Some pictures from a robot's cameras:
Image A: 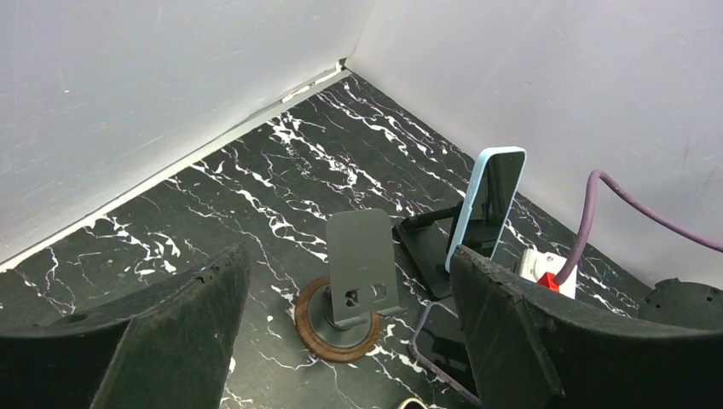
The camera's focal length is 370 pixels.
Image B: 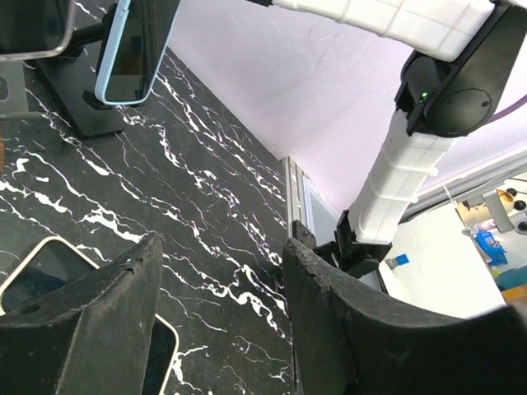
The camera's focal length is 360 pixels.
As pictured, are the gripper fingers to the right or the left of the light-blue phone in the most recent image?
right
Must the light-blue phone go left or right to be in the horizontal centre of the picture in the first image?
left
